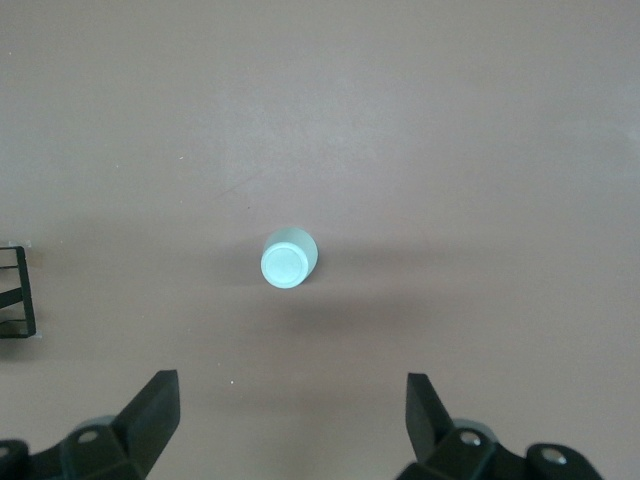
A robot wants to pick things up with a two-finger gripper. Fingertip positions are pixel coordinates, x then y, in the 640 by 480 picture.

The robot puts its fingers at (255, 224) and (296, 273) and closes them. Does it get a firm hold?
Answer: No

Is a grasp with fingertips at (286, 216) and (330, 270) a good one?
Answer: No

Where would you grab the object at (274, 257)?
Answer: [[260, 243], [316, 272]]

